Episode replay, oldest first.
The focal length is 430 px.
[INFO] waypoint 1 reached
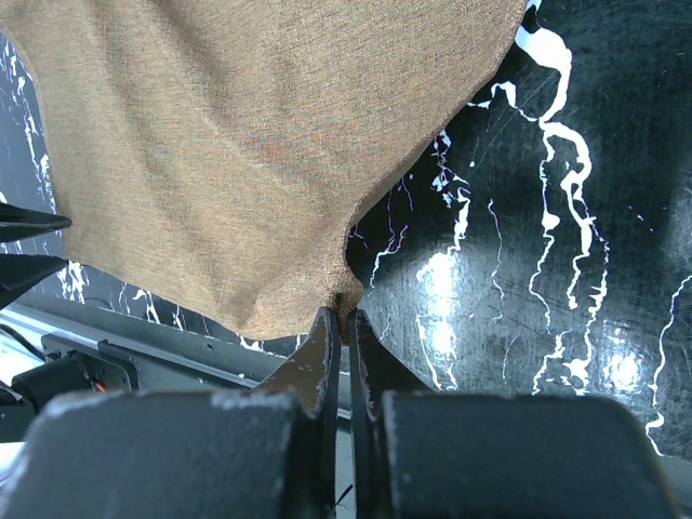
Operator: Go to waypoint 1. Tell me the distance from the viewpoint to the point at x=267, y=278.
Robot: Around 28.8 cm.
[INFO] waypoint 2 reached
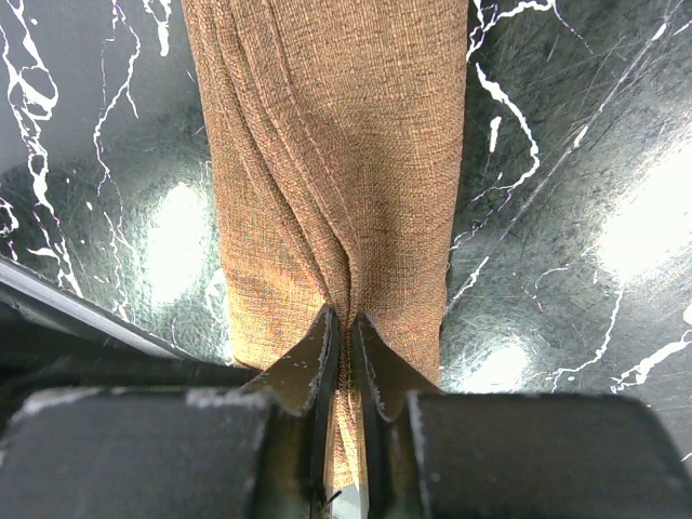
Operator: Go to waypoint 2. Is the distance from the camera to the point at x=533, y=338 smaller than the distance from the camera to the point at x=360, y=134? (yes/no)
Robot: No.
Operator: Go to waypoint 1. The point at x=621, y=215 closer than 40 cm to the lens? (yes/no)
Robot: Yes.
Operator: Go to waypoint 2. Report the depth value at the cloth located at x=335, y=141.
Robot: Around 13.2 cm.
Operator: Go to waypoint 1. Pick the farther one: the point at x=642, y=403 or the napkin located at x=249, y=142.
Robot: The napkin located at x=249, y=142.
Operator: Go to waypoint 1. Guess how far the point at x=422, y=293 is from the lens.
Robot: Around 22.8 cm.
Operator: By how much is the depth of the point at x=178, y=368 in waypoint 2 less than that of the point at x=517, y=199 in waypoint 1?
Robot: 5.5 cm.
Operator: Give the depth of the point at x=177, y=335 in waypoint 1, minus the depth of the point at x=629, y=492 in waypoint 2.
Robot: 34.2 cm.
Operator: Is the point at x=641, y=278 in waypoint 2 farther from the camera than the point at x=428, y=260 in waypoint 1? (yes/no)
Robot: No.
